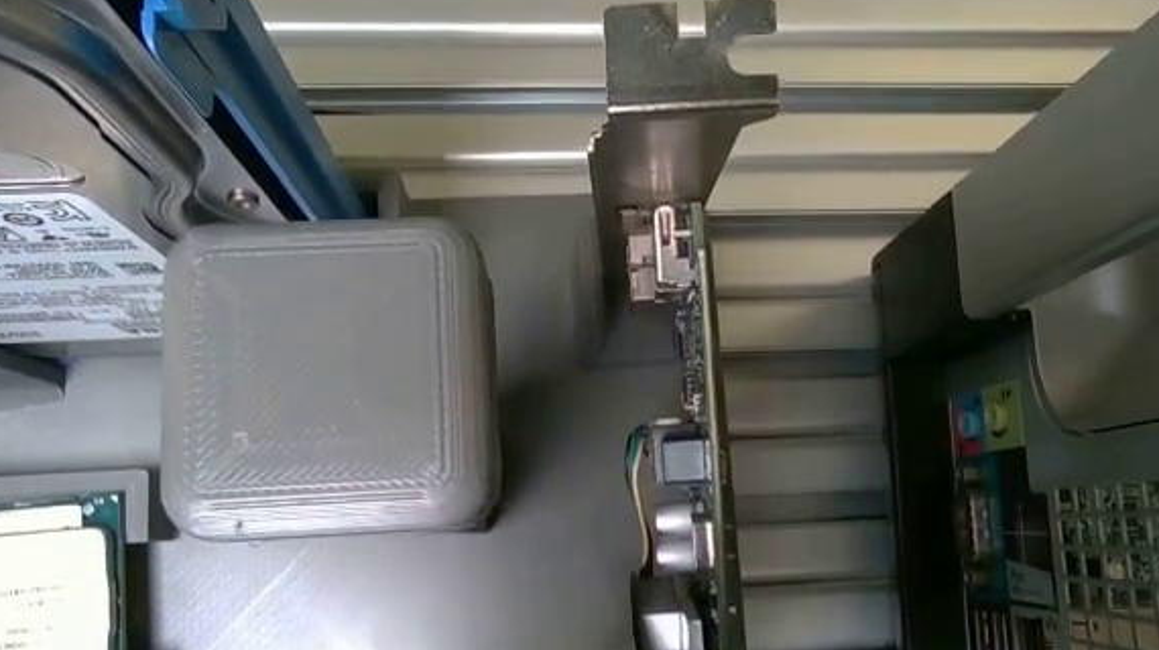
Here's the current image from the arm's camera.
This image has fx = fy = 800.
The distance from the camera to the grey moulded parts tray is 6.8 cm.
A grasp on the grey moulded parts tray requires a jaw opening of about 2.8 cm.
